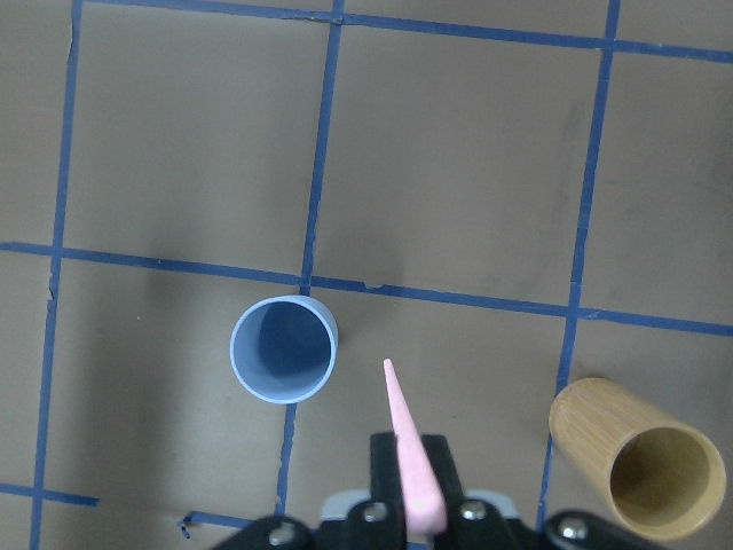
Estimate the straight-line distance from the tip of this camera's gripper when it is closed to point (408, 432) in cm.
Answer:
1.3

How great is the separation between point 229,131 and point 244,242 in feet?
0.341

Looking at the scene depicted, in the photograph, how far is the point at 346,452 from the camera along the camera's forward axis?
502 millimetres

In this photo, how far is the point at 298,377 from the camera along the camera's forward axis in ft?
1.484

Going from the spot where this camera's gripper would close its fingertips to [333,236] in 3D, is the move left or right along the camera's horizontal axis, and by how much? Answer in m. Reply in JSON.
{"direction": "left", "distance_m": 0.047}

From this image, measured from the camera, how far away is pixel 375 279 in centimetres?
49.2

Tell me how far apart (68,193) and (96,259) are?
6.9 cm

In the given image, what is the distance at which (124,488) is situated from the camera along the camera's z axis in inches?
20.28

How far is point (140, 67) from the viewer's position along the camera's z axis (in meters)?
0.493

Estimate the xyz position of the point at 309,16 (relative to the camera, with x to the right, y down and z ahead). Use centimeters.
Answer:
(-5.8, -23.3, 48.2)

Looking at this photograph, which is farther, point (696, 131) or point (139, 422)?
point (139, 422)

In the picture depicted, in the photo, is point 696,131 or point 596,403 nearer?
point 596,403

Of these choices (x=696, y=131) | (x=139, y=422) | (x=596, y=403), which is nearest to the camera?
(x=596, y=403)

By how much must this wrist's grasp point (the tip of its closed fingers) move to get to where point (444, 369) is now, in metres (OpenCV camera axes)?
(0.056, 0.031, 0.333)

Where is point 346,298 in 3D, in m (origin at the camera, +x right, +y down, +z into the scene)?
(-0.025, 0.025, 0.494)

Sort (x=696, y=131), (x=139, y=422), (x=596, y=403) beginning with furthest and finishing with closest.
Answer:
1. (x=139, y=422)
2. (x=696, y=131)
3. (x=596, y=403)

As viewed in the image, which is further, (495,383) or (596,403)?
(495,383)

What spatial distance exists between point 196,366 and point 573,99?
427 mm

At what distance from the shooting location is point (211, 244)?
19.61 inches

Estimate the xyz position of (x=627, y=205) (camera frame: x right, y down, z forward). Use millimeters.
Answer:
(229, -59, 477)

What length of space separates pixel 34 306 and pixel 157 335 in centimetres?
12.4

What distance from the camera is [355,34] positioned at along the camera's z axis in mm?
481

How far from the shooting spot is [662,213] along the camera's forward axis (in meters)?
0.475

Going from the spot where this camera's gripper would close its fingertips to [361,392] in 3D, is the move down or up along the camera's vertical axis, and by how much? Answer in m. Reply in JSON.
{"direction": "down", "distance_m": 0.054}

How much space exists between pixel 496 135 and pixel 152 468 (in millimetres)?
453

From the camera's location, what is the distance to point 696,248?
47.5 cm

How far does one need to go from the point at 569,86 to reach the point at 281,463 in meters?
0.439
